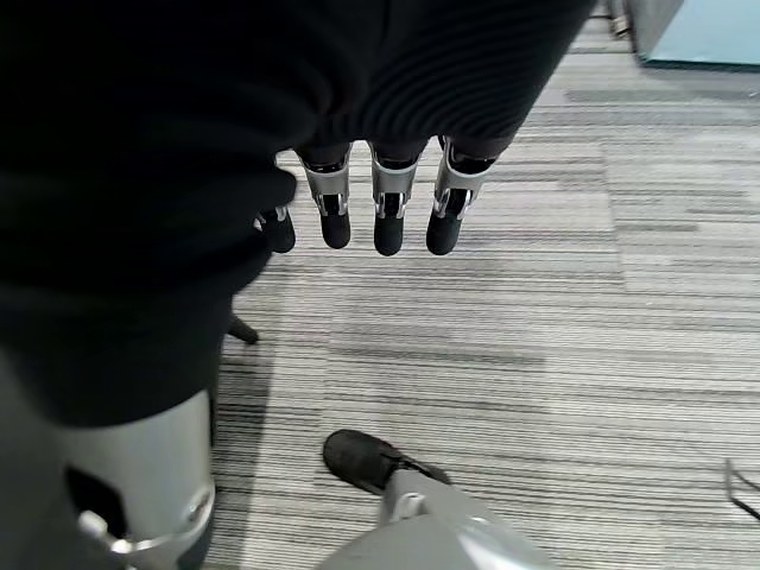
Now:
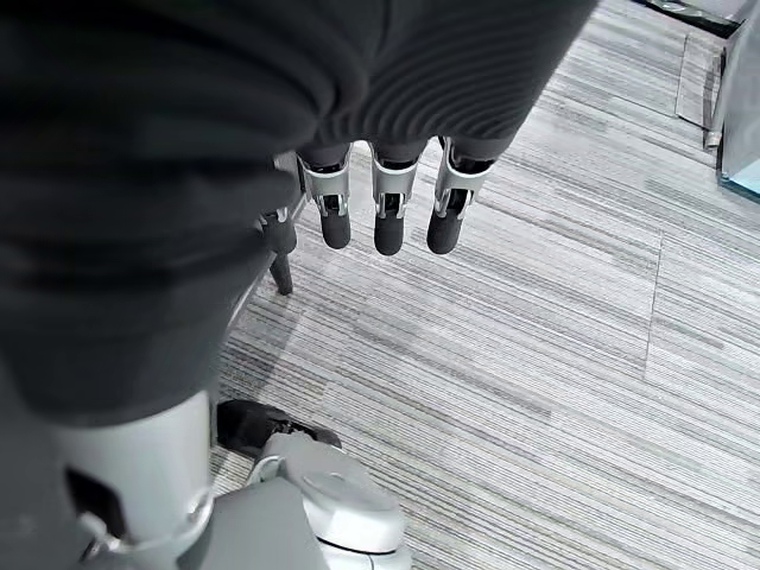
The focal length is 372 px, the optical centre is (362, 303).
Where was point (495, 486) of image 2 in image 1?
[513, 450]
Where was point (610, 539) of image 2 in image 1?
[643, 461]
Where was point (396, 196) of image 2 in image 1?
on the gripper
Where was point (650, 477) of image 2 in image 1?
[664, 386]
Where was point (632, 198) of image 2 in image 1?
[558, 117]
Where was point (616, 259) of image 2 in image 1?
[561, 183]
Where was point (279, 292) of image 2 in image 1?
[247, 343]
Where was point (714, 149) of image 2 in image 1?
[625, 33]
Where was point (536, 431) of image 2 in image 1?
[535, 382]
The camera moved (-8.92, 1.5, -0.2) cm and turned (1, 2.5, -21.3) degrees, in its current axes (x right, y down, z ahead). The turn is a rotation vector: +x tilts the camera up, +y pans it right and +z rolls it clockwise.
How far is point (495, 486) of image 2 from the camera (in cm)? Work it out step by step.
In image 1: (513, 450)
Lens distortion: small
Corrected for the turn = (513, 450) rotated by (-1, -2.5, 21.3) degrees = (432, 497)
Disparity in x = 432 - 495 = -63 px
Pixels from centre = 432 - 362 = 70 px
Depth = (focal length · move right - pixels from centre · move ahead) / disparity = (372 · (-8.92) - 70 · (-0.2)) / (-63) = (-3318.24 - (-14)) / (-63) = -3304.24 / (-63) = 52.4 cm
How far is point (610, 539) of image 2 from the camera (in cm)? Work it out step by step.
In image 1: (643, 461)
Lens distortion: small
Corrected for the turn = (643, 461) rotated by (-1, -2.5, 21.3) degrees = (546, 551)
Disparity in x = 546 - 610 = -64 px
Pixels from centre = 546 - 362 = 184 px
Depth = (focal length · move right - pixels from centre · move ahead) / disparity = (372 · (-8.92) - 184 · (-0.2)) / (-64) = (-3318.24 - (-36.8)) / (-64) = -3281.44 / (-64) = 51.3 cm
